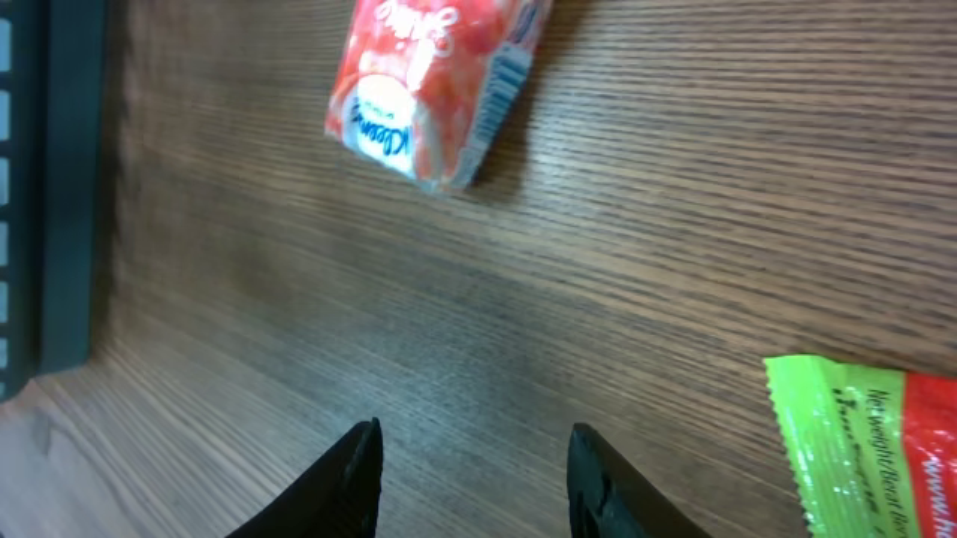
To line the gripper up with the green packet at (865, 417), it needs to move 3.3in right.
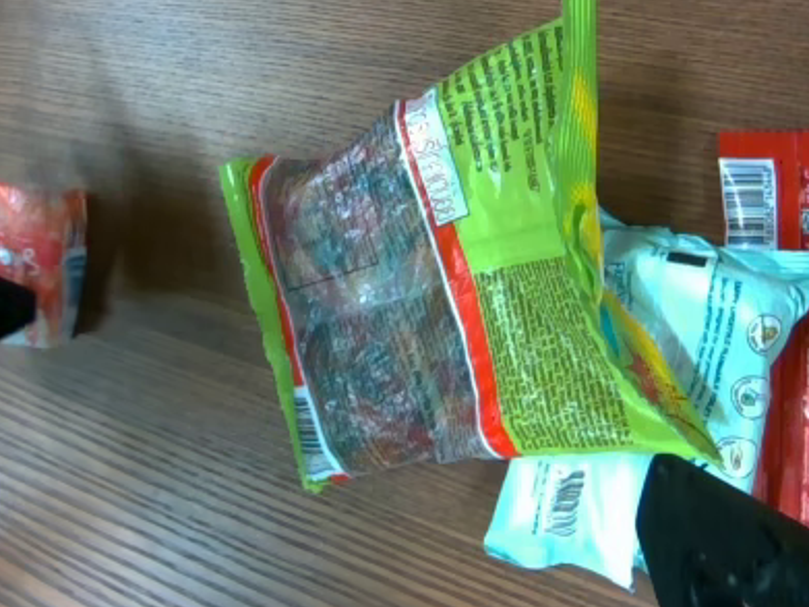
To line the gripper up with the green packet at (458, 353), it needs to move 1.8in right.
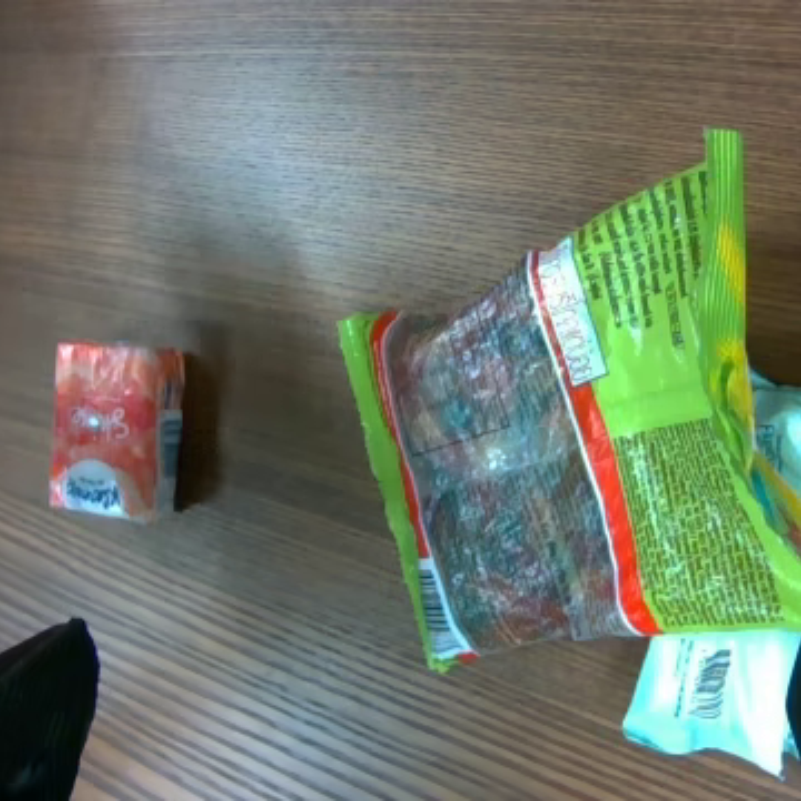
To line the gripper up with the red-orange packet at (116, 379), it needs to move 5.4in left.
